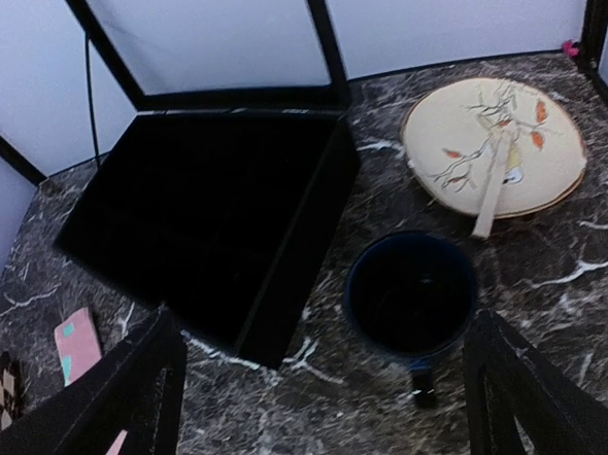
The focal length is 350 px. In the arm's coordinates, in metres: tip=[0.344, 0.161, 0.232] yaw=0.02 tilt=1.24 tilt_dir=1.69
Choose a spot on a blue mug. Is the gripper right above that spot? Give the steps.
Blue mug: at (410, 298)
Going straight down, the gripper lands at: (399, 399)
Offset right in the picture ≈ 0.017 m
Offset up in the picture ≈ 0.085 m
Picture right, in the arm's axes = (cos(yaw), sin(yaw)) = (cos(0.02), sin(0.02)) = (1.000, 0.020)
Picture up, in the arm's axes = (-sin(yaw), cos(yaw)) = (-0.020, 1.000)
Move = offset right · picture right + offset up · picture up = 0.017 · (1.000, 0.020) + 0.085 · (-0.020, 1.000) = (0.015, 0.085) m
New position = tip + move = (0.344, 0.161) + (0.015, 0.085) = (0.359, 0.246) m
Length of the move = √(0.015² + 0.085²) = 0.086 m
Lined up (within 0.02 m)? 0.086 ≥ 0.02, so no
